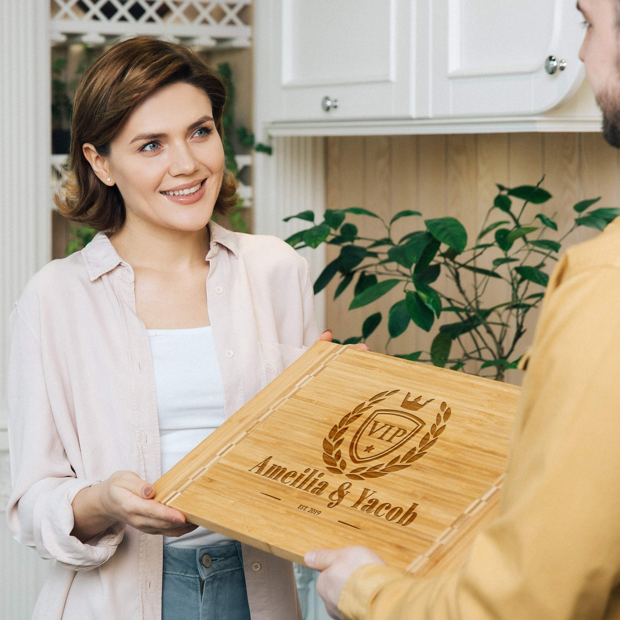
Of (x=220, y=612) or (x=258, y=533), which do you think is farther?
(x=220, y=612)

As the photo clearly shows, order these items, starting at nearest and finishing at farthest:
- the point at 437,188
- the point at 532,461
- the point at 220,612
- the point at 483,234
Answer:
the point at 532,461 → the point at 220,612 → the point at 483,234 → the point at 437,188

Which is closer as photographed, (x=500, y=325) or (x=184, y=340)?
(x=184, y=340)

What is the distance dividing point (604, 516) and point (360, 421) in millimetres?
508

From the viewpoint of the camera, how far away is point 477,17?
167cm

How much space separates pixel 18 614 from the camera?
2230mm

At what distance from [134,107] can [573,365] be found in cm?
94

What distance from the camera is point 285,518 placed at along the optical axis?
2.92 ft

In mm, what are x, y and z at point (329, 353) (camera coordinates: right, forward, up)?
(29, 1171, -65)

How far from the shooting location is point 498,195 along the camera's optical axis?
1.80m

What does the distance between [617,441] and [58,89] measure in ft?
7.59

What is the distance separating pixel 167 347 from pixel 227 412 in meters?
0.15

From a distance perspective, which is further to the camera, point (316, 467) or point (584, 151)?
point (584, 151)

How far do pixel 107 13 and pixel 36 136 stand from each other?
2.03 ft

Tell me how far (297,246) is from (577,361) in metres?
1.97

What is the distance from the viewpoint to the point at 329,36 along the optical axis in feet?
6.72

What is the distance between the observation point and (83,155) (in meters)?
1.38

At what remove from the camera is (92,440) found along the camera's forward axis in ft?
4.04

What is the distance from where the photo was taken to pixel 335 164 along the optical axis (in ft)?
8.36

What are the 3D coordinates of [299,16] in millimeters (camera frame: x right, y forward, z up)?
(-29, 2152, 804)

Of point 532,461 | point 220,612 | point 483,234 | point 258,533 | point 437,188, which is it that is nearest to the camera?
point 532,461

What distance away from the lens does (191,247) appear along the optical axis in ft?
4.63

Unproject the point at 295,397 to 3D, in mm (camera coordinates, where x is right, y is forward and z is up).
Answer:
(-20, 1102, -123)
